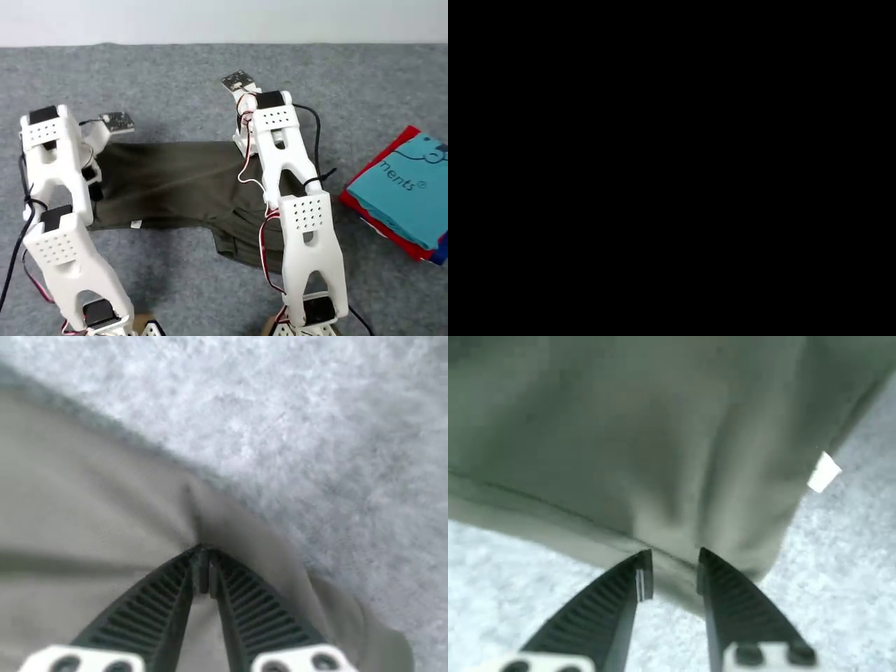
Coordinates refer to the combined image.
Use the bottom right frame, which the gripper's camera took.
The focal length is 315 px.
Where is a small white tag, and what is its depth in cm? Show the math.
Position in the image: (824, 471)
Endpoints: (808, 486), (833, 461)
Apparent span = √((833 - 808)² + (486 - 461)²) = 35 px
Physical span ≈ 1.6 cm
Depth = focal length × physical span / apparent span = 315 × 1.6 / 35 = 14.4 cm
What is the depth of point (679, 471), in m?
0.133
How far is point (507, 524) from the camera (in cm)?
13.2
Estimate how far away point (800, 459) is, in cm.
13.6
